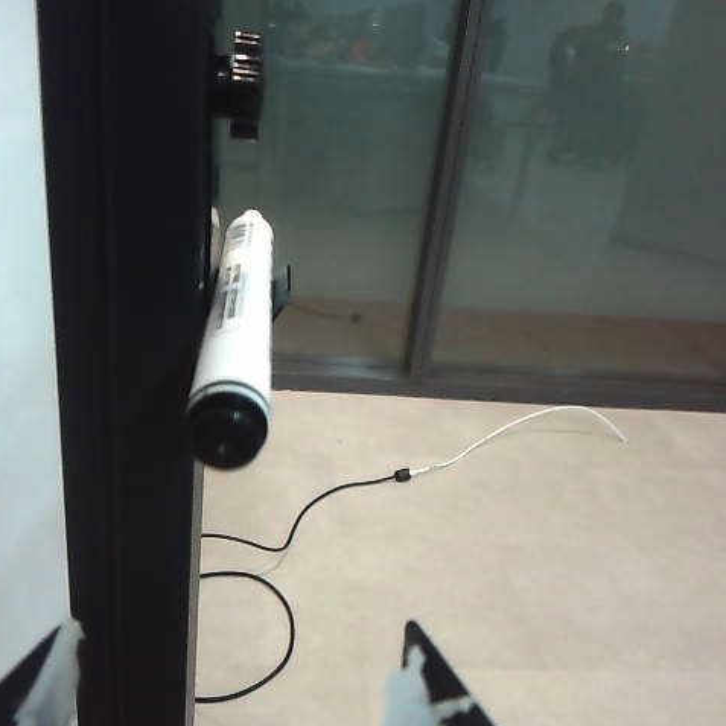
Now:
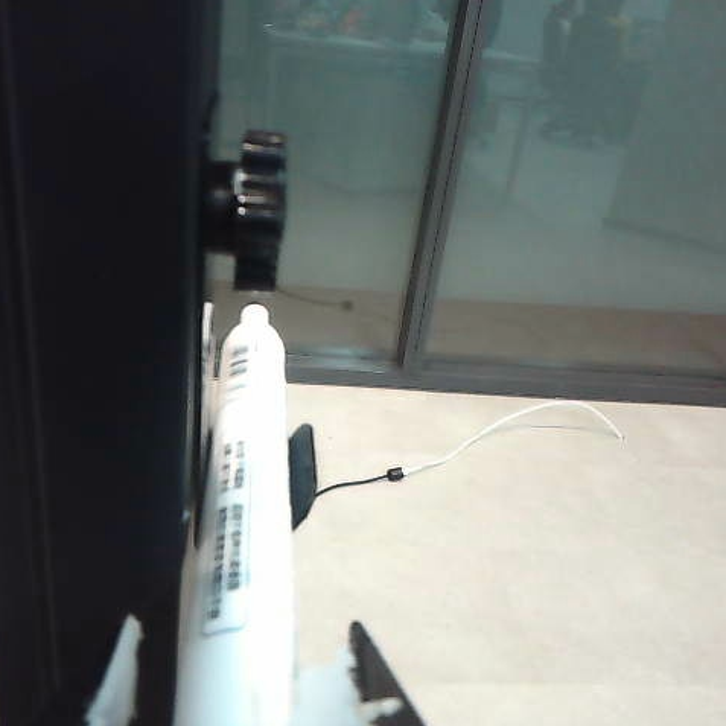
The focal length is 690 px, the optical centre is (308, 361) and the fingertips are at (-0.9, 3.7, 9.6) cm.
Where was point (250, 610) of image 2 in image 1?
[240, 325]
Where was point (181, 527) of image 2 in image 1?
[198, 298]
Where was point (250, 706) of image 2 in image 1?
[238, 361]
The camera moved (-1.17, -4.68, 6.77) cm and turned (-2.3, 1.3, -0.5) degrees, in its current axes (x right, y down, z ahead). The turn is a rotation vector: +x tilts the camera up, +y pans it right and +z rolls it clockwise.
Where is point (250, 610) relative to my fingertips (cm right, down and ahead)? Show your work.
In image 1: (240, 325)
Lens distortion: small
With the camera's turn undone = (240, 325) rotated by (2.3, -1.3, 0.5) degrees = (224, 296)
Parallax in y = 296 - 610 = -314 px
Pixels from centre = 296 - 361 = -65 px
Depth = (focal length * move down - pixels from centre * move ahead) / parallax = (690 * (-4.68) - (-65) * 6.77) / (-314) = (-3229.2 - (-440.05)) / (-314) = -2789.15 / (-314) = 8.9 cm
Right of the camera = (x - centre x) * depth / focal length = (250 - 308) * 8.9 / 690 = -0.7 cm
Down from the camera = (y - centre y) * depth / focal length = (610 - 361) * 8.9 / 690 = 3.2 cm
From the fingertips = (right, down, depth) - fingertips = (-0.7, 3.2, 8.9) - (-0.9, 3.7, 9.6) = (0.2, -0.5, -0.7) cm
Would the fingertips close on that exact spot? yes
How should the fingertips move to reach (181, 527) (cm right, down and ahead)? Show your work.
In image 1: (198, 298)
Lens distortion: small
With the camera's turn undone = (198, 298) rotated by (2.3, -1.3, 0.5) degrees = (182, 269)
Parallax in y = 269 - 527 = -258 px
Pixels from centre = 269 - 361 = -92 px
Depth = (focal length * move down - pixels from centre * move ahead) / parallax = (690 * (-4.68) - (-92) * 6.77) / (-258) = (-3229.2 - (-622.84)) / (-258) = -2606.36 / (-258) = 10.1 cm
Right of the camera = (x - centre x) * depth / focal length = (181 - 308) * 10.1 / 690 = -1.9 cm
Down from the camera = (y - centre y) * depth / focal length = (527 - 361) * 10.1 / 690 = 2.4 cm
From the fingertips = (right, down, depth) - fingertips = (-1.9, 2.4, 10.1) - (-0.9, 3.7, 9.6) = (-1.0, -1.3, 0.5) cm
Would the fingertips close on that exact spot? maybe
